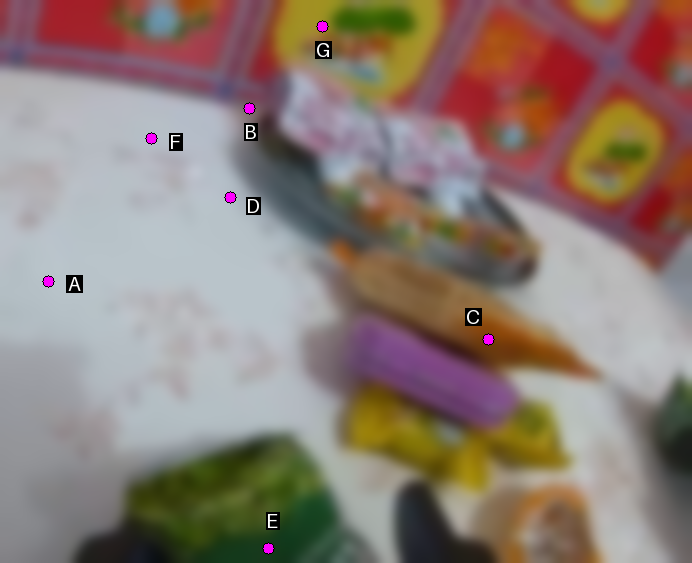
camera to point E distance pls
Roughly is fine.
Point E is at a depth of 9 centimetres.
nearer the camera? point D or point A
Of point D and point A, nearest the camera position is point A.
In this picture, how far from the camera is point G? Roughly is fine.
The depth of point G is 34 centimetres.
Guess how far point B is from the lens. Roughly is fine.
The camera sees point B at a depth of 37 centimetres.
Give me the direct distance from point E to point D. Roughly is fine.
The distance from point E to point D is 18 centimetres.
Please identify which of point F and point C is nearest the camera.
Comparing how far point F and point C are from the camera, the nearer is point C.
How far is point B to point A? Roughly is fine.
A straight line from point B to point A would be 25 centimetres long.
